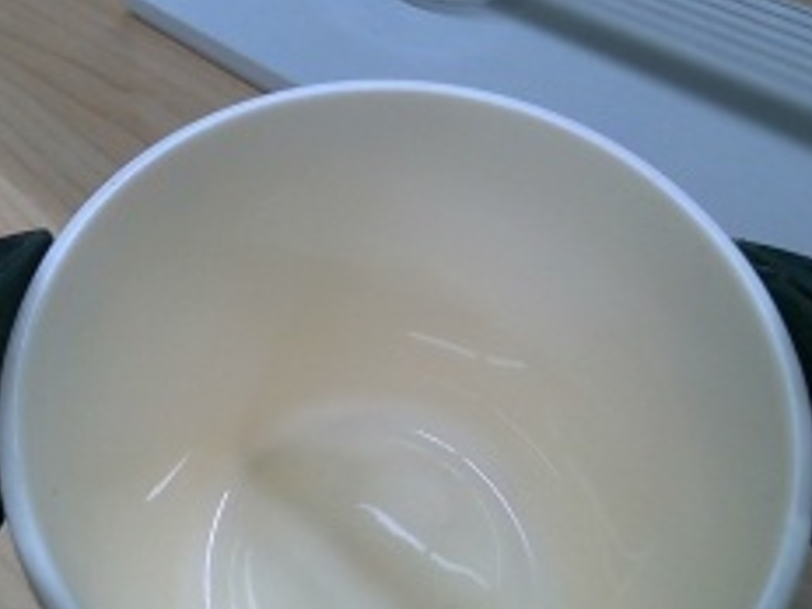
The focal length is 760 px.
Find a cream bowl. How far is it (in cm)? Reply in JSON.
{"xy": [407, 432], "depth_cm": 13.2}
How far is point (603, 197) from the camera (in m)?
0.095
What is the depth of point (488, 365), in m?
0.122
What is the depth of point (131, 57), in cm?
30.5
